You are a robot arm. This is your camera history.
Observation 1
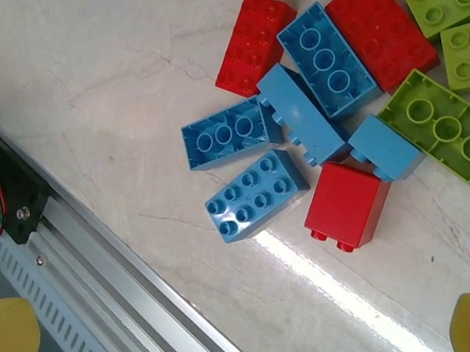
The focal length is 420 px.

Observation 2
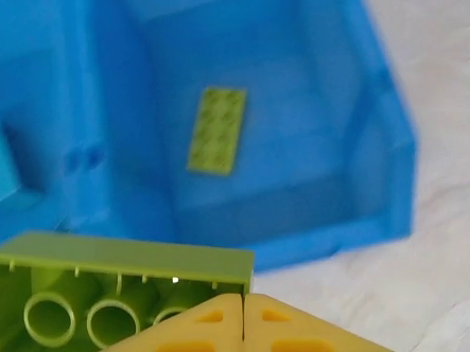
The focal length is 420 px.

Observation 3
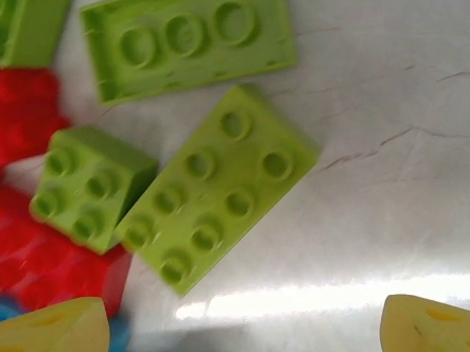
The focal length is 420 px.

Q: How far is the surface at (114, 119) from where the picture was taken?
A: 149 millimetres
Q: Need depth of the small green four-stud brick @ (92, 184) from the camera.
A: 133 millimetres
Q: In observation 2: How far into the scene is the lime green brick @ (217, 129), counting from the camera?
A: 301 millimetres
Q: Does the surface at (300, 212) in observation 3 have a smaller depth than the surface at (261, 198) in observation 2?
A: yes
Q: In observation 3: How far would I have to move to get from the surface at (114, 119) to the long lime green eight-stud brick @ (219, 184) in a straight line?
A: 52 millimetres
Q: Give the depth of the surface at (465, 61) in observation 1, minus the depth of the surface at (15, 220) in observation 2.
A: -117 millimetres
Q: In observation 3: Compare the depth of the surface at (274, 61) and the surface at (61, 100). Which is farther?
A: the surface at (61, 100)
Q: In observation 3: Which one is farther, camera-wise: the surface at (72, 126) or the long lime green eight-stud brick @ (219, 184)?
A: the surface at (72, 126)
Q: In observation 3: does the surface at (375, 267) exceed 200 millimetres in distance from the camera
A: no
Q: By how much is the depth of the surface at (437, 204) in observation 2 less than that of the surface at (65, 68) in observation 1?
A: 115 millimetres
